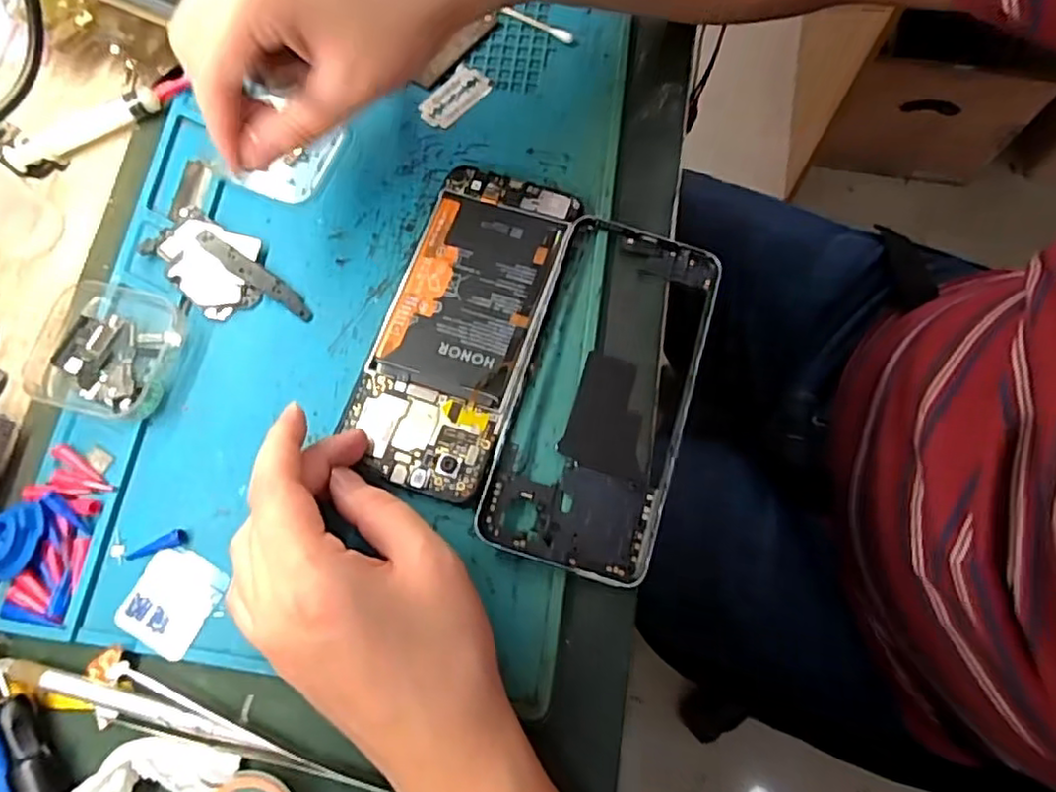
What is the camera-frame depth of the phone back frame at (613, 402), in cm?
30.5
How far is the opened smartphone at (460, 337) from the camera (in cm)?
31.4
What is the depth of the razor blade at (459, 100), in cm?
36.0
